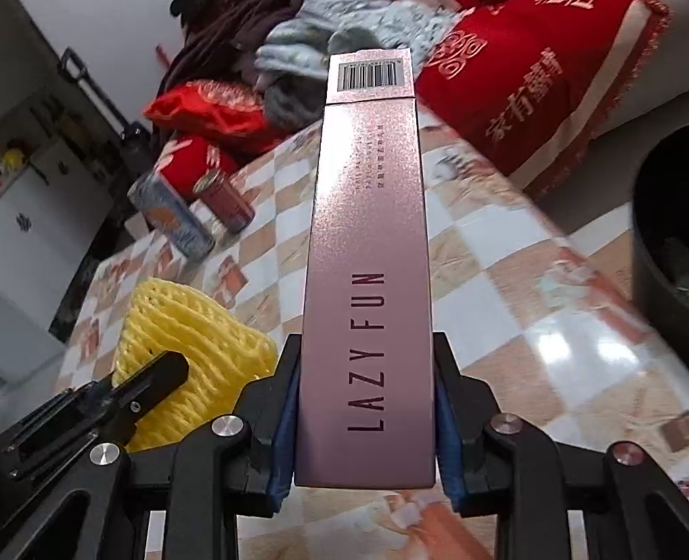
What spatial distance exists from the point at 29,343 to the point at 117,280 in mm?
2102

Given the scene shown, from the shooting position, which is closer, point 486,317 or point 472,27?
point 486,317

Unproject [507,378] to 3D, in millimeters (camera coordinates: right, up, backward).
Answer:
(102, -64, -246)

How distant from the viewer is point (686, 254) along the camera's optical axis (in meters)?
0.306

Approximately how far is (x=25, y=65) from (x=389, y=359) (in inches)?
157.68

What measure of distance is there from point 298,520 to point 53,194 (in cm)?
307.5

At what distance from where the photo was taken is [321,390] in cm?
9.7

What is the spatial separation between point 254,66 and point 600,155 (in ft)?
3.219

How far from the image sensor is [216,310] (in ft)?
0.642

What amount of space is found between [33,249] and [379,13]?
8.047ft

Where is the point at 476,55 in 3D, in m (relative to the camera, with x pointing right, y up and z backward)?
(0.289, 0.487, -0.784)

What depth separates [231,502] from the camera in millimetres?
67

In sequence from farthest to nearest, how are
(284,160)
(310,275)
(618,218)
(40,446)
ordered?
1. (618,218)
2. (284,160)
3. (40,446)
4. (310,275)

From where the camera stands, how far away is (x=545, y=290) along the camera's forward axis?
266 mm

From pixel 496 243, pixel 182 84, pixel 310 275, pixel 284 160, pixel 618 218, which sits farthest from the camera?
pixel 182 84

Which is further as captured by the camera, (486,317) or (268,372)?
(486,317)

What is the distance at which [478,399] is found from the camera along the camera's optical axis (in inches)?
3.36

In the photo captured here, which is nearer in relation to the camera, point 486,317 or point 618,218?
point 486,317

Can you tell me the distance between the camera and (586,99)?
0.755 meters

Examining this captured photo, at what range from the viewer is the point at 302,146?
664mm

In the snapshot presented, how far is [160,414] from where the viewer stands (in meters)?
0.182

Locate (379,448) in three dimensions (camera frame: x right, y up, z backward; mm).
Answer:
(8, -38, -89)

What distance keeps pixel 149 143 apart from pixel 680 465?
1.707 m
